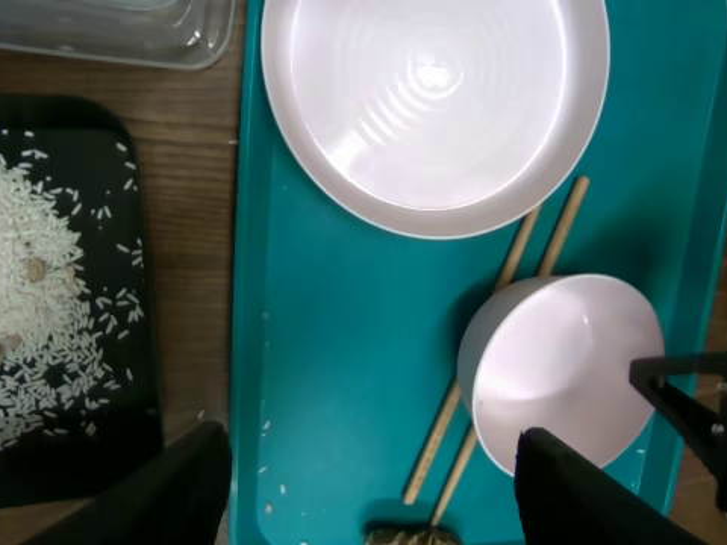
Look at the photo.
Could you work out how far sideways the hand must move to line up with the large white plate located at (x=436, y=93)?
34 mm right.

What's the sideways correction so the jaws line up with the black tray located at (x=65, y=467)?
165 mm left.

How far is the large white plate from where the picture was taken?
269 mm.

